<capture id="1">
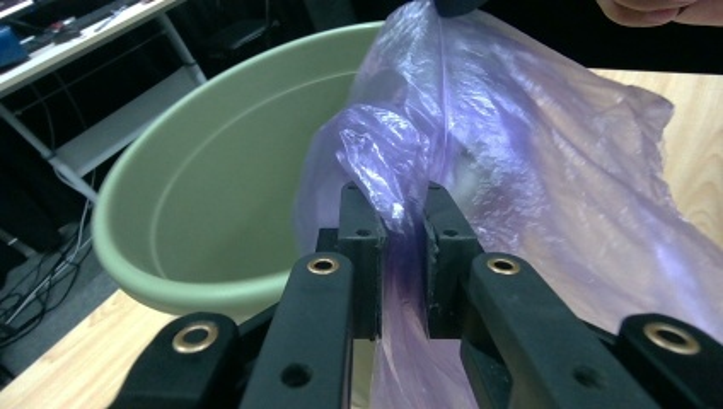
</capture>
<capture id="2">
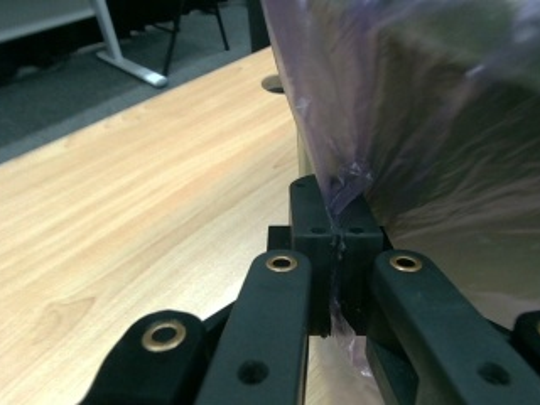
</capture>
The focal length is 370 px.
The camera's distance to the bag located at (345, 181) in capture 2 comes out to 11.2 cm.
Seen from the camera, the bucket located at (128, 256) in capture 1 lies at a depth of 15.6 cm.
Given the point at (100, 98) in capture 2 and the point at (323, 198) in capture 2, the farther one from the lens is the point at (100, 98) in capture 2.
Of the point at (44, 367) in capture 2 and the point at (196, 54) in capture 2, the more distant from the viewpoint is the point at (196, 54) in capture 2.
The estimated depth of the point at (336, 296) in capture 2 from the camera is 8.9 cm.
